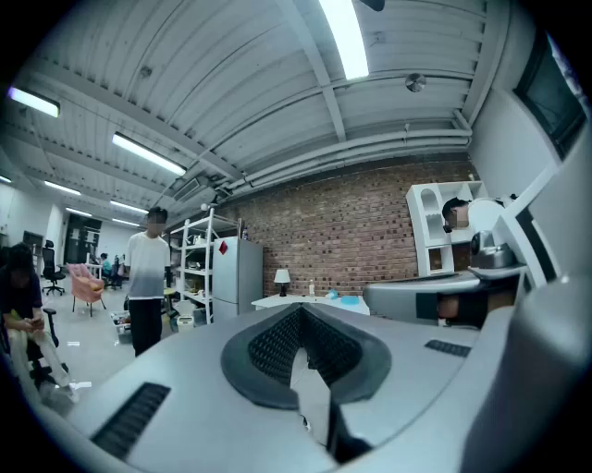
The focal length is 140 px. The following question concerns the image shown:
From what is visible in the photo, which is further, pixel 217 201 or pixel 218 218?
pixel 217 201

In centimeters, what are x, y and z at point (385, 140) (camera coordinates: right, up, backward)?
(109.1, 115.2, -135.7)

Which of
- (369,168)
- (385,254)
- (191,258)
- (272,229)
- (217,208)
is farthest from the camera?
(217,208)

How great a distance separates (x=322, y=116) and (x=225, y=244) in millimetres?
2044

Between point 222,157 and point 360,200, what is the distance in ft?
7.423

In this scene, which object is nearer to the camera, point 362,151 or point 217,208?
point 362,151

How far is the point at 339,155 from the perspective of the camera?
5.295ft

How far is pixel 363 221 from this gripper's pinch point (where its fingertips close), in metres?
1.735

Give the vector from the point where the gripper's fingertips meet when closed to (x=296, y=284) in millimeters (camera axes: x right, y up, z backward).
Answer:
(-7, -632, -1744)

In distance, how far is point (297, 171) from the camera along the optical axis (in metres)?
1.947

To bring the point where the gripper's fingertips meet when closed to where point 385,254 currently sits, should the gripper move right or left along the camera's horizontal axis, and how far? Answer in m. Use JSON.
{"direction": "right", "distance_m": 1.017}

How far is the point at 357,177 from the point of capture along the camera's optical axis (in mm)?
1743

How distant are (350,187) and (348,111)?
3.168 feet

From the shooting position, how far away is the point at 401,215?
4.681 ft

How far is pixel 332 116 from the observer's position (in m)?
1.220

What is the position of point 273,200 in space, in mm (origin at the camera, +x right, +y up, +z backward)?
(-386, 562, -2288)

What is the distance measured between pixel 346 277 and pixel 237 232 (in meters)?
1.907

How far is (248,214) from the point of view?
2489 millimetres

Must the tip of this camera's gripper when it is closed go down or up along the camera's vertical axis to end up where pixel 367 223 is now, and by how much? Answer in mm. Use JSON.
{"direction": "up", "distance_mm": 191}

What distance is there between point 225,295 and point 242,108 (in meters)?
2.306

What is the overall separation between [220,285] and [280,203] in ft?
4.897

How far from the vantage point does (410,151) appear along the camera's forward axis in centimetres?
138.7

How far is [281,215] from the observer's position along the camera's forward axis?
7.092 ft

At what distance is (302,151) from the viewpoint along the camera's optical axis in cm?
195.7

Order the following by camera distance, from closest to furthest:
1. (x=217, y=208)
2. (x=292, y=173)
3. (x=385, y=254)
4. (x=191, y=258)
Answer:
(x=385, y=254)
(x=292, y=173)
(x=191, y=258)
(x=217, y=208)

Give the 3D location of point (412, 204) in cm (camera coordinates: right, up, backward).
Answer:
(126.2, 32.5, -125.5)

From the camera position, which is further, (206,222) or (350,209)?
(206,222)
